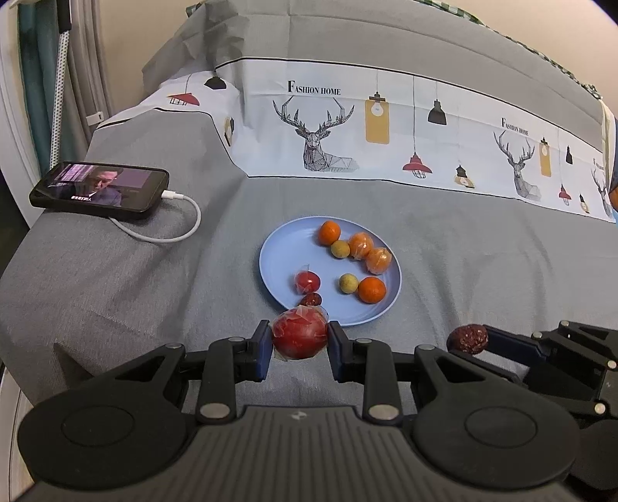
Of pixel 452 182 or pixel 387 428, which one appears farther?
pixel 452 182

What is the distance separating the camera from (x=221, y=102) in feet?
1.655

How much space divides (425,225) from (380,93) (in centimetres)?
35.1

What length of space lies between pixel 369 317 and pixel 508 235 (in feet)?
1.371

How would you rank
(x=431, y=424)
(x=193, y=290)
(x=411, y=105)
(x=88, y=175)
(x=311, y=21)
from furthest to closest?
(x=411, y=105) → (x=311, y=21) → (x=193, y=290) → (x=88, y=175) → (x=431, y=424)

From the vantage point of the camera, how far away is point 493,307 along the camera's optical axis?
37.3cm

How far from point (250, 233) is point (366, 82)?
1.547 feet

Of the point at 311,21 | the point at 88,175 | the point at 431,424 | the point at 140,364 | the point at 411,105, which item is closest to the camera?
the point at 431,424

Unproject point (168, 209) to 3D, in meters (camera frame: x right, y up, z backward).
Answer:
(-0.136, 0.050, -0.269)

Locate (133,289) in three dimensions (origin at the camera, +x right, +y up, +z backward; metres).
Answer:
(-0.138, -0.026, -0.206)

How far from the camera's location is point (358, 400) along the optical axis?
0.934 feet

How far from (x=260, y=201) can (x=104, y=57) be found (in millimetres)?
808

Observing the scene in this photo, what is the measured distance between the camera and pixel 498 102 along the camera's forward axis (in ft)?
1.941

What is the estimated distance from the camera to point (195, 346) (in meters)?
0.296

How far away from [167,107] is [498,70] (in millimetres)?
868

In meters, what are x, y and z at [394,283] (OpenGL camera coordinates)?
(0.129, -0.035, -0.383)

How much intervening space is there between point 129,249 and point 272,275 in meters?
0.200

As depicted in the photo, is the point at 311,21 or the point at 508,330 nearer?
the point at 508,330

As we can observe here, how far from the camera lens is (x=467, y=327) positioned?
16.4 cm

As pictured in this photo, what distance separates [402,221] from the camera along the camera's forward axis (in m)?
0.509

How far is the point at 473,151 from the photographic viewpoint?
25.09 inches

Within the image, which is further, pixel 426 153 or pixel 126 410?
pixel 426 153

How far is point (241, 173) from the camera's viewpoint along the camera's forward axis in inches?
20.82
